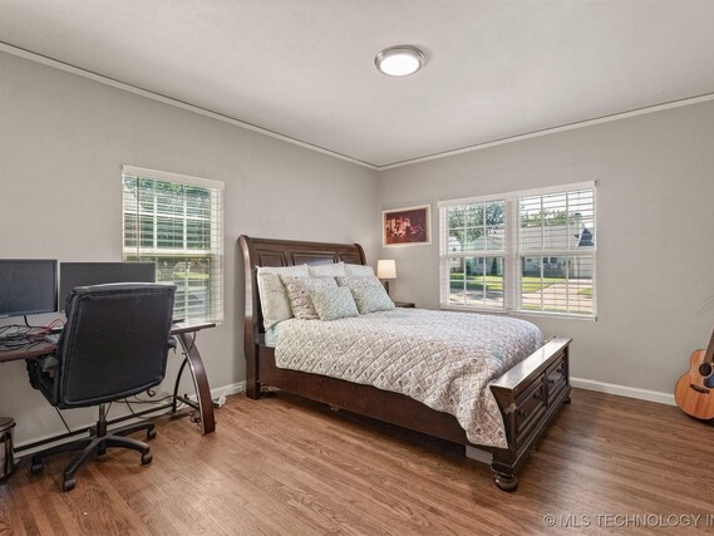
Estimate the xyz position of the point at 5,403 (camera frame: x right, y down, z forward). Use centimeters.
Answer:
(-218, 84, 244)

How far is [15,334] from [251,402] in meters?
1.74

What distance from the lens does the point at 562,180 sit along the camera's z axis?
3675 mm

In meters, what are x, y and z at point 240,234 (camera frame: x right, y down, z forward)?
(-1.12, -0.33, 3.70)

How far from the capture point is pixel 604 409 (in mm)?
3042

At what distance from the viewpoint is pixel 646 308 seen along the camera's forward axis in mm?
3242

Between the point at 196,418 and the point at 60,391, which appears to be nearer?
the point at 60,391

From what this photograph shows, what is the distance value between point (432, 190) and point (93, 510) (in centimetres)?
418

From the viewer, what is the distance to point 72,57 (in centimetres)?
259

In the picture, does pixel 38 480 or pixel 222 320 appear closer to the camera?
pixel 38 480

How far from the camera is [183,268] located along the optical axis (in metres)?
3.34

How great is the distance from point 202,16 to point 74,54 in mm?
1076

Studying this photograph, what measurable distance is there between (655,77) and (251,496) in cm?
385

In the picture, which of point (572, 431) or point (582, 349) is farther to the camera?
point (582, 349)

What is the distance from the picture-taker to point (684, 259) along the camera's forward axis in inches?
120

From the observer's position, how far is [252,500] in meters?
1.97

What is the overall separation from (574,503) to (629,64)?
2.79 meters

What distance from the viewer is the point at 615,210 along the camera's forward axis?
11.1 feet

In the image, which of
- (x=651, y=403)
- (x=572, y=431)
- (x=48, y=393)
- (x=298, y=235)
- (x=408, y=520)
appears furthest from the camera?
(x=298, y=235)

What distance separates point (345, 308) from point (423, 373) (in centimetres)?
118

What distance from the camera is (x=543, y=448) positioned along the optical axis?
7.97 ft

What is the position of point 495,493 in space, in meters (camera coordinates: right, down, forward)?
(0.73, 1.18, 1.96)

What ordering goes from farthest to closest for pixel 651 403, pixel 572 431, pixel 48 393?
pixel 651 403 > pixel 572 431 > pixel 48 393
